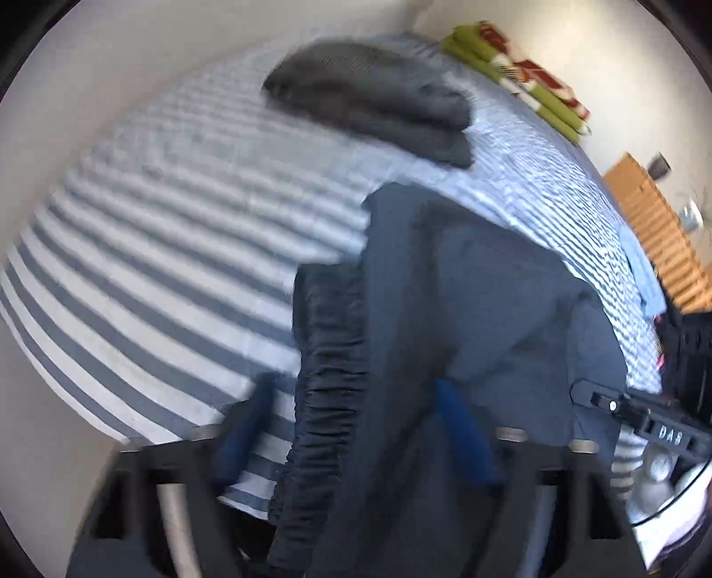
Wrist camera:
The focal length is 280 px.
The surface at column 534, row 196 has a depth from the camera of 30.2 centimetres.
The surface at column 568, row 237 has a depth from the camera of 28.9 centimetres.
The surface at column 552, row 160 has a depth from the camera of 45.0 centimetres.
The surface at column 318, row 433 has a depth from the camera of 9.5 centimetres.
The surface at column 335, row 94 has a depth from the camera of 21.1 centimetres.
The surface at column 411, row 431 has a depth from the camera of 10.3 centimetres.
